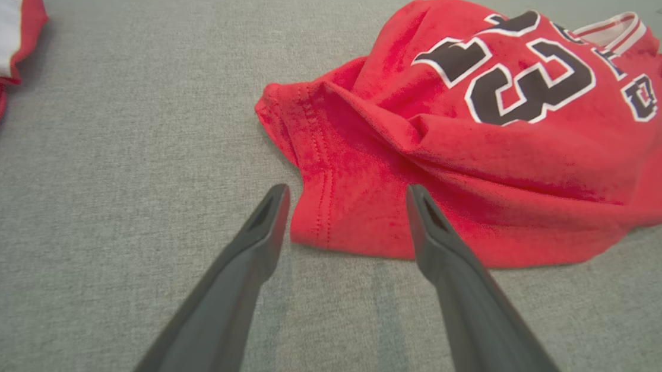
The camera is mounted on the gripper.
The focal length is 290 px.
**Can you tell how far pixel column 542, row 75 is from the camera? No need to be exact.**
I'd estimate 6 in.

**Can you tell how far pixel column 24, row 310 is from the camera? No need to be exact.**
I'd estimate 5 in.

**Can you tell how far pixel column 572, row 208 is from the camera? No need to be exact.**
I'd estimate 5 in.

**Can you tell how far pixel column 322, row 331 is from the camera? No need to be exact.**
I'd estimate 5 in.

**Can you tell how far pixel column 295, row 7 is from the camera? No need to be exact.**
I'd estimate 11 in.

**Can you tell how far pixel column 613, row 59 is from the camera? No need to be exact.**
I'd estimate 7 in.

